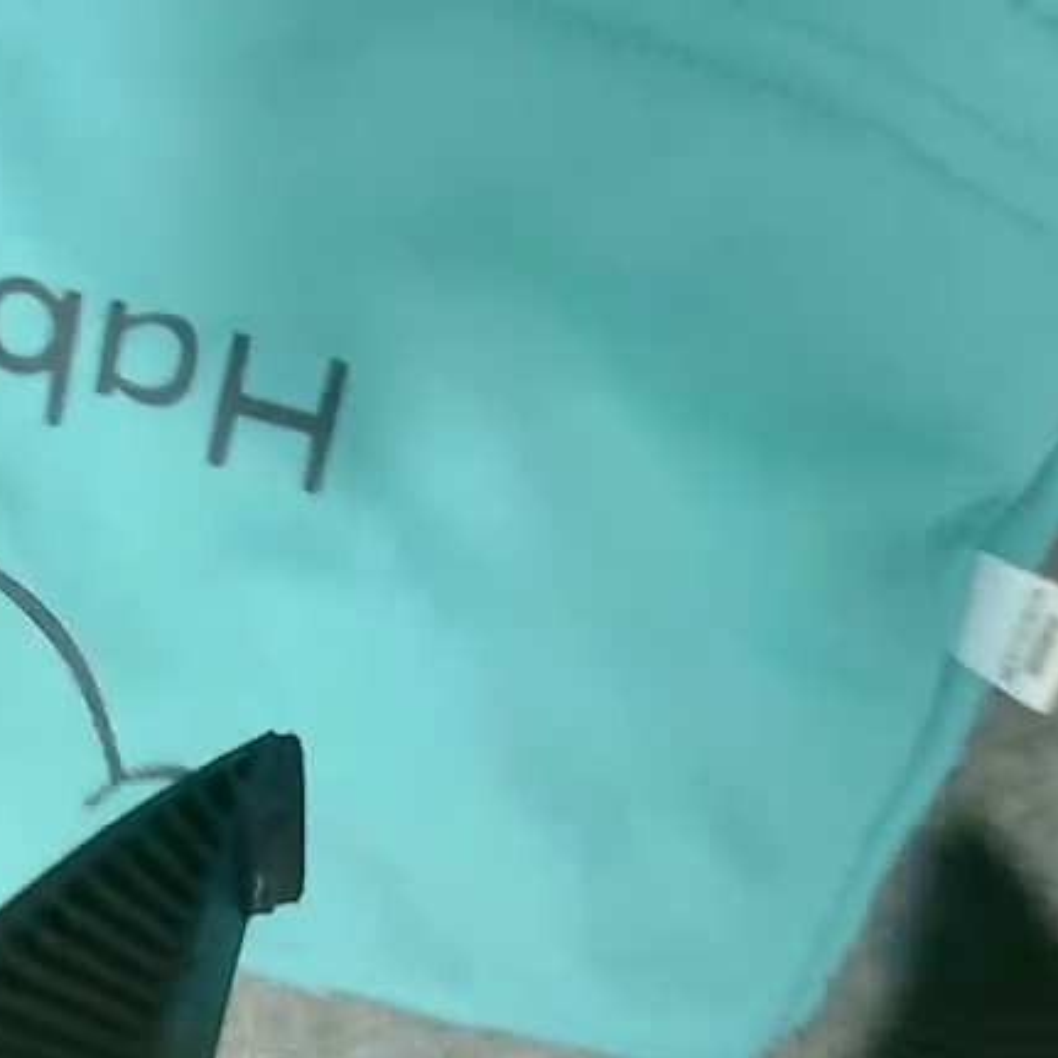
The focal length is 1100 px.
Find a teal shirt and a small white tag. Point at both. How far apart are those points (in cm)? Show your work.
Teal shirt: at (553, 369), depth ≈ 16.2 cm
Small white tag: at (1019, 639), depth ≈ 16.4 cm
Offset in the image plane ≈ 8.0 cm
Depth offset = 16.4 - 16.2 = 0.2 cm
Straight-line distance = √(offset in the image plane² + depth offset²) = √(8.0² + 0.2²) = 8.0 cm
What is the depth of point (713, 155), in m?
0.15
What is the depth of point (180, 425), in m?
0.17
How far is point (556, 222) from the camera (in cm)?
15.6
